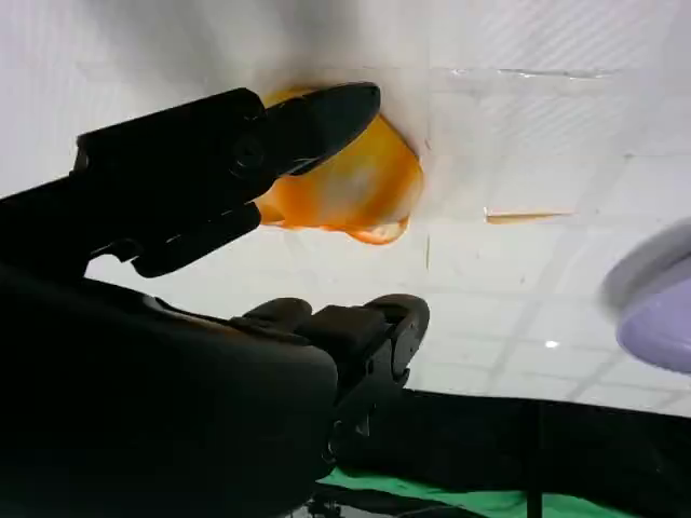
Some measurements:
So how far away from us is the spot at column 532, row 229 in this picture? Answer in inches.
The z-distance from the camera to the spot at column 532, row 229 is 9.4in.
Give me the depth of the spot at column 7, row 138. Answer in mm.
The depth of the spot at column 7, row 138 is 256mm.
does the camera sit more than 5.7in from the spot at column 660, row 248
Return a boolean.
true
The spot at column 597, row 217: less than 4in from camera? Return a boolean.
false
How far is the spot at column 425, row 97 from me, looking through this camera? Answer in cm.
The depth of the spot at column 425, row 97 is 17.8cm.
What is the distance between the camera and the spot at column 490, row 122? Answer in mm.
In camera coordinates, the spot at column 490, row 122 has a depth of 183mm.
